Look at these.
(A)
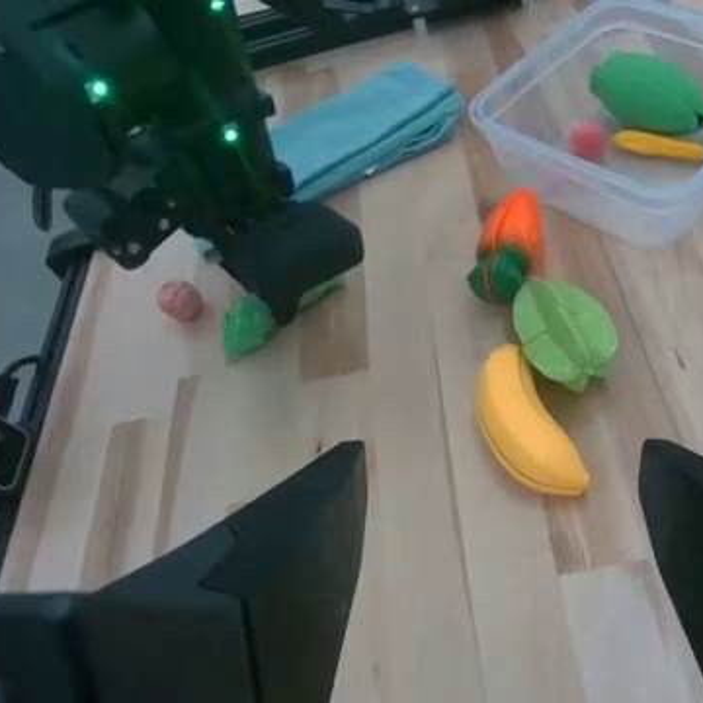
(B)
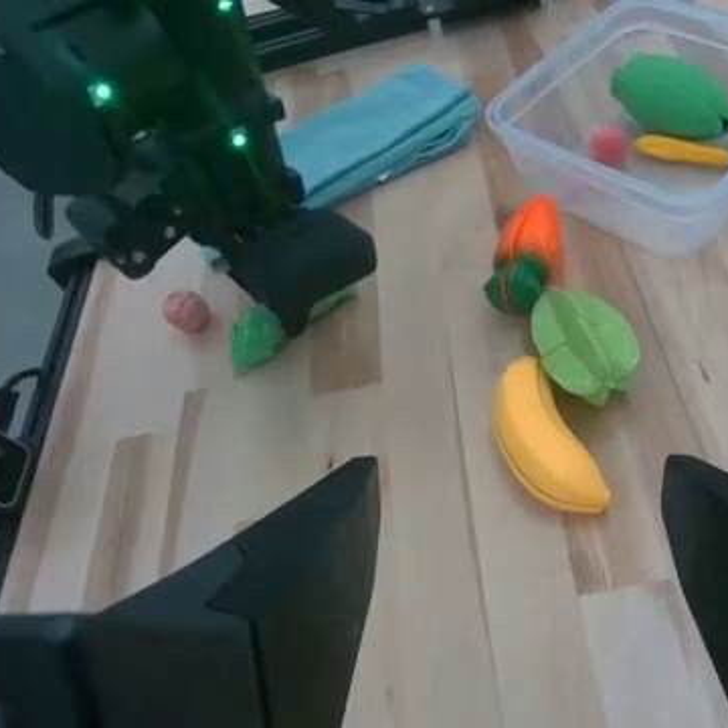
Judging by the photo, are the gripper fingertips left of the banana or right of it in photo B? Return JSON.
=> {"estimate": "left"}
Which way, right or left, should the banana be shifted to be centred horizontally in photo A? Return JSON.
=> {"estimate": "left"}
